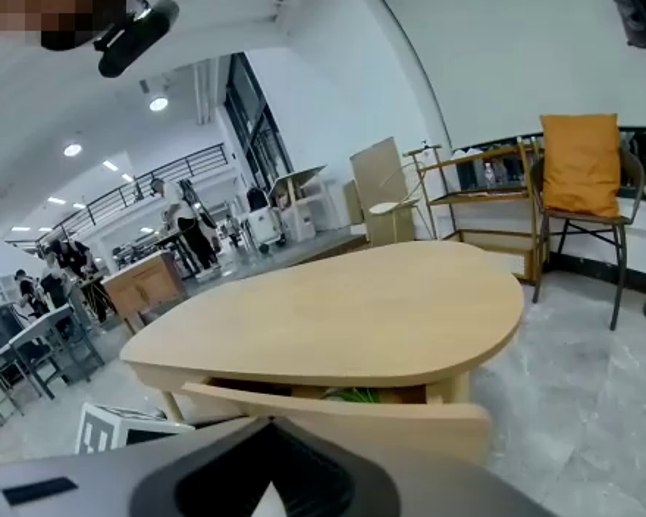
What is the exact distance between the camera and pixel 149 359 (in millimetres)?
354

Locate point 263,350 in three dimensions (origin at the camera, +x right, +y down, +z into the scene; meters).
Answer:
(-0.084, 0.133, 0.296)

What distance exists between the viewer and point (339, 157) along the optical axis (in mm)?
2542

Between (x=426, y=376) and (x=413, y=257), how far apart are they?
1.152 feet

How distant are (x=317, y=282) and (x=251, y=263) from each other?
2021 millimetres

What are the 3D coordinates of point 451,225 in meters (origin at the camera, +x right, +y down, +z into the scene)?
(0.967, -0.271, 1.666)

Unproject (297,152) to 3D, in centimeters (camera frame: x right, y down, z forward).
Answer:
(-33.3, -160.1, 328.7)

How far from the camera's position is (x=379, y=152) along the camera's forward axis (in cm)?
201.4

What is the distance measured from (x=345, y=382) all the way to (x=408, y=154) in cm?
152.9

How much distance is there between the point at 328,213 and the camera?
283.6cm

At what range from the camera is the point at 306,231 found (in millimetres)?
2733

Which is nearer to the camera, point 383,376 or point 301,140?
point 383,376

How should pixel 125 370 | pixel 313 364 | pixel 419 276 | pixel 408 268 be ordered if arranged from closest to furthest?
pixel 313 364 < pixel 419 276 < pixel 408 268 < pixel 125 370

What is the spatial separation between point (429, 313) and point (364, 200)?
224.2cm

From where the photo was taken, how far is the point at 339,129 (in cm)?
235.0

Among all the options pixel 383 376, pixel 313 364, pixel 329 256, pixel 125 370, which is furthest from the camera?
pixel 329 256

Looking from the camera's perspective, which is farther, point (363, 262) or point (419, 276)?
point (363, 262)

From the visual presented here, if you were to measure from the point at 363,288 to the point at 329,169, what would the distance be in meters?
2.64

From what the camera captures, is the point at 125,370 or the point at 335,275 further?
the point at 125,370

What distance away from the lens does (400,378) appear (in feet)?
0.64

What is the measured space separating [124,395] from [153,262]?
3.456 feet

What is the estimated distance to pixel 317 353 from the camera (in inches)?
10.21

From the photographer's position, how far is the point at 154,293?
147.7cm
